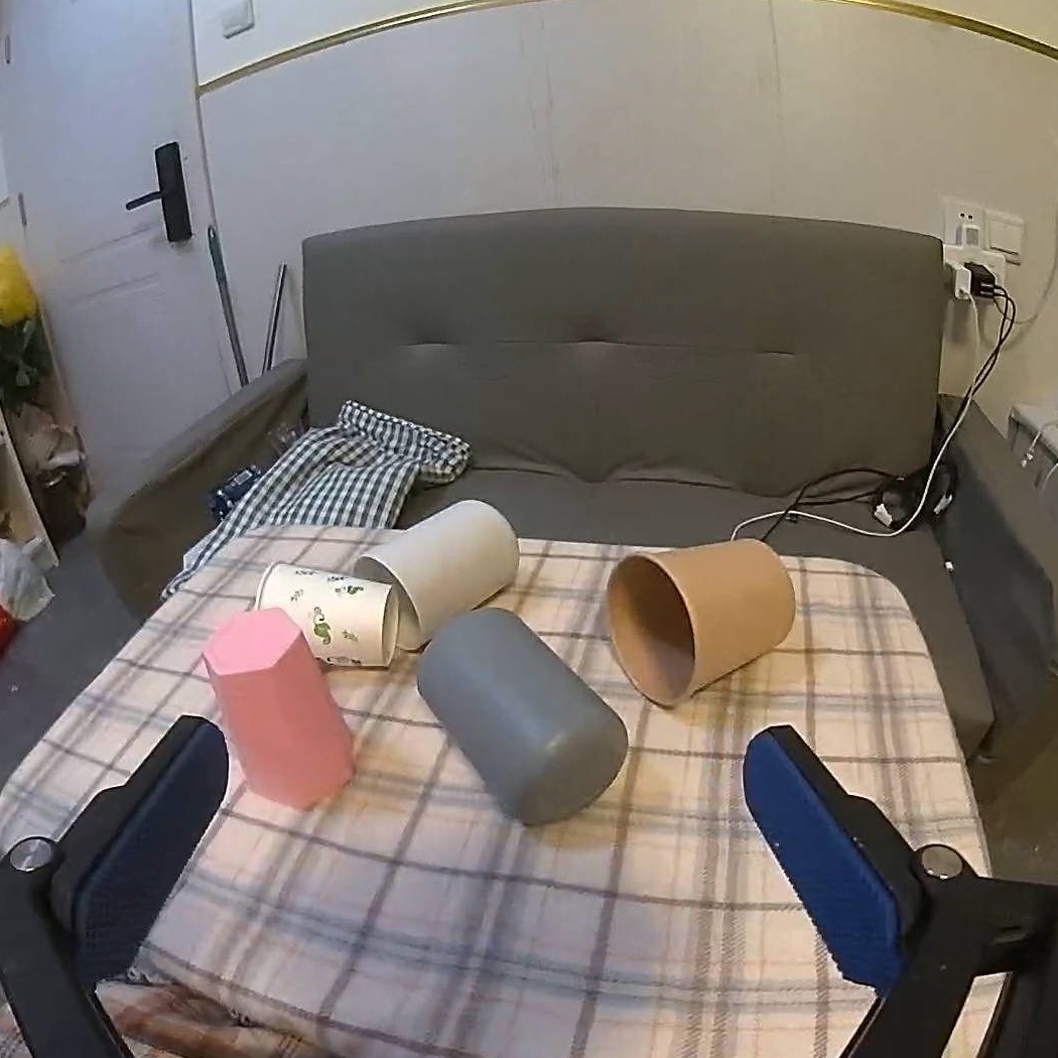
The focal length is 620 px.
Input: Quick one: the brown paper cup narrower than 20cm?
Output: Yes.
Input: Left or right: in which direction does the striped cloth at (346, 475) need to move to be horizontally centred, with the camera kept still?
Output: Right.
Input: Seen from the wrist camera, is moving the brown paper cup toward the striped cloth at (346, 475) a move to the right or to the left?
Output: Left.
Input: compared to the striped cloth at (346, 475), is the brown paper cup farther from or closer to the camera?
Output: Closer.
